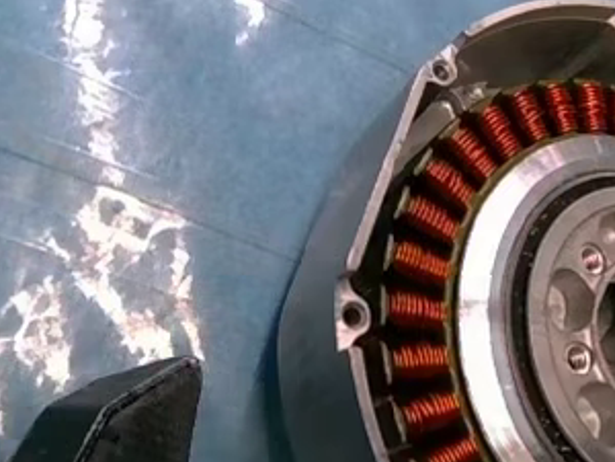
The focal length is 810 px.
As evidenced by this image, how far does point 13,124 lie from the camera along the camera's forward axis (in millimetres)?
116

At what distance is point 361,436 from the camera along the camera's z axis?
0.300 feet

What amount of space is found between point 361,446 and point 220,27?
73mm

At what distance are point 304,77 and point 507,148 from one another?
0.123 ft

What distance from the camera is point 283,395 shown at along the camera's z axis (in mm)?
112

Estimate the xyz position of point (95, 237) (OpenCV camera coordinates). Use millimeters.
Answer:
(-29, 1, 115)

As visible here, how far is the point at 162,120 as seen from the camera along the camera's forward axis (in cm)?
12.4

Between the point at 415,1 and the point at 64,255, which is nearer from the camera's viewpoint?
the point at 64,255

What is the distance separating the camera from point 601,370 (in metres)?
0.107

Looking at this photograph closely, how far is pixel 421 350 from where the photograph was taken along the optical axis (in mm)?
103

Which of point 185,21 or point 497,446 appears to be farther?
point 185,21

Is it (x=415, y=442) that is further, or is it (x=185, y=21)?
(x=185, y=21)

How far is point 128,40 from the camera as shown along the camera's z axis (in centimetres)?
12.6

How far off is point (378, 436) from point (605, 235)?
2.01 inches

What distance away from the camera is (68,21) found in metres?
0.124

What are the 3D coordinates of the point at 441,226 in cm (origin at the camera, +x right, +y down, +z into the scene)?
(1.8, 0.0, 10.9)

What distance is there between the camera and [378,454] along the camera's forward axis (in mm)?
89

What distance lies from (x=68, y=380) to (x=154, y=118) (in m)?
0.041

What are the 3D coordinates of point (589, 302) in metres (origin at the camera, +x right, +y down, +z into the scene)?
(0.040, 0.010, 0.111)

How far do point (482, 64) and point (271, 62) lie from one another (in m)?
0.034

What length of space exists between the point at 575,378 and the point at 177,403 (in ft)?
0.174
